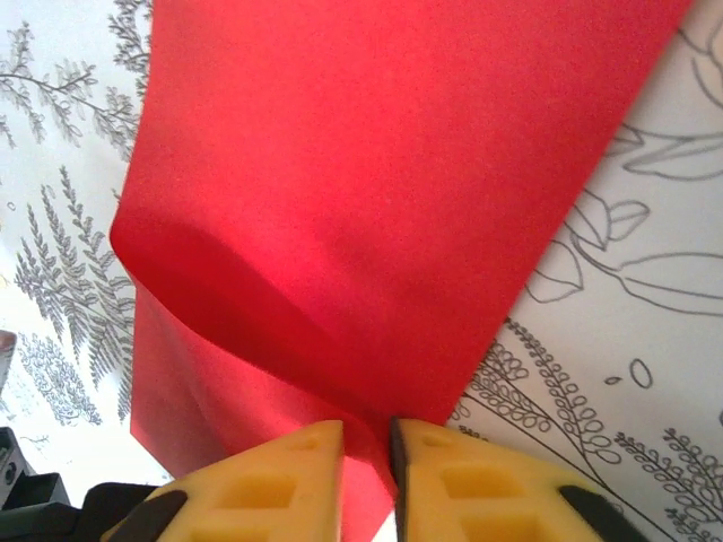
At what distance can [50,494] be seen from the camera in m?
0.135

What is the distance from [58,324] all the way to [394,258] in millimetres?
172

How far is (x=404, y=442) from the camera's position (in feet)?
0.255

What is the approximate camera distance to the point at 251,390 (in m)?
0.105

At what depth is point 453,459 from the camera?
0.071 m

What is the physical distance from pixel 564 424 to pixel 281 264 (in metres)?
0.060

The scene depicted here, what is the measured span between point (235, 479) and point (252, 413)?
0.043 meters

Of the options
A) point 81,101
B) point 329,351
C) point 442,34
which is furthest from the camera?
point 81,101

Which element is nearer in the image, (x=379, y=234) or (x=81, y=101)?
(x=379, y=234)

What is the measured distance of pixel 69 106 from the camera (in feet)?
0.413

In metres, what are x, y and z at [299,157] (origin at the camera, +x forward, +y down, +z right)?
(0.081, -0.021, -0.012)

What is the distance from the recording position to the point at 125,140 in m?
0.115

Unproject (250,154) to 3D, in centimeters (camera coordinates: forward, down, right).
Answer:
(8.7, -2.3, -2.3)

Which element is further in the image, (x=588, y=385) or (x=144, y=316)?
(x=144, y=316)

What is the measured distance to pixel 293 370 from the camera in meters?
0.097

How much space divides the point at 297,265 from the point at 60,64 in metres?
0.097

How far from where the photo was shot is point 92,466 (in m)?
0.215
